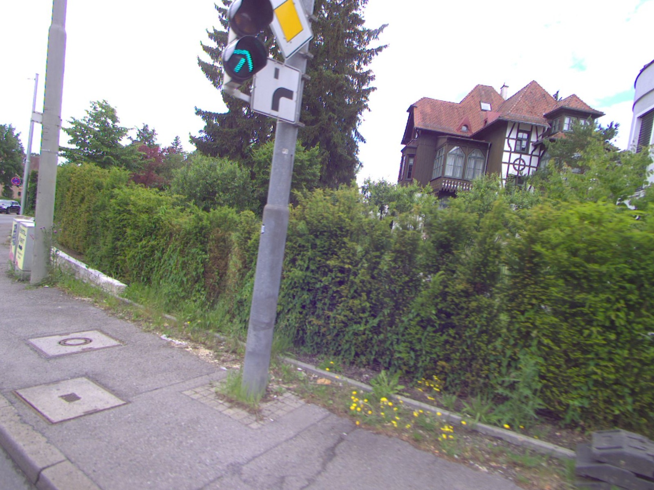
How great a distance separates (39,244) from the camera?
750cm

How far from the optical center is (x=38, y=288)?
743 centimetres

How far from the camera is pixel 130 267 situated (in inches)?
302

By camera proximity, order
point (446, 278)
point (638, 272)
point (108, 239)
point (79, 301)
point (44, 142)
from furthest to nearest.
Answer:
point (108, 239) > point (44, 142) > point (79, 301) > point (446, 278) > point (638, 272)

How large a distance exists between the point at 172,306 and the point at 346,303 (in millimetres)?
3303

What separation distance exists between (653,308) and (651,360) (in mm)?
387

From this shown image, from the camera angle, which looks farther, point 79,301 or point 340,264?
point 79,301

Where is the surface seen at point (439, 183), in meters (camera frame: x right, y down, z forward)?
(8.88, -4.64, 31.86)

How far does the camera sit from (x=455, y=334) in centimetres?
382

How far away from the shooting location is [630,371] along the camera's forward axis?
10.5ft

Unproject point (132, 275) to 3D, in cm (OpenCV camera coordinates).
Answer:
(-366, 54, 766)

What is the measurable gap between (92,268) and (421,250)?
24.3 feet

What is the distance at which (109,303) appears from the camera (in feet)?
21.6

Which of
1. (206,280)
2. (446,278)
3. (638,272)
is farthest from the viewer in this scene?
(206,280)

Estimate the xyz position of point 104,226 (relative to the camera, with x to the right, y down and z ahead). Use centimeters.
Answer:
(-479, -38, 878)

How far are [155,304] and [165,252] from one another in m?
1.08

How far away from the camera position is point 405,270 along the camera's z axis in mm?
4385

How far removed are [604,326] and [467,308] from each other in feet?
3.60

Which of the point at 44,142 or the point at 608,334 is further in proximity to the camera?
the point at 44,142

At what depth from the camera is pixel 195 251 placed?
632 centimetres

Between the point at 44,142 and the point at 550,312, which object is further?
the point at 44,142

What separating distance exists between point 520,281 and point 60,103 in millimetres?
8204

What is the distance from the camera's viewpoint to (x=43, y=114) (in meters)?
7.42
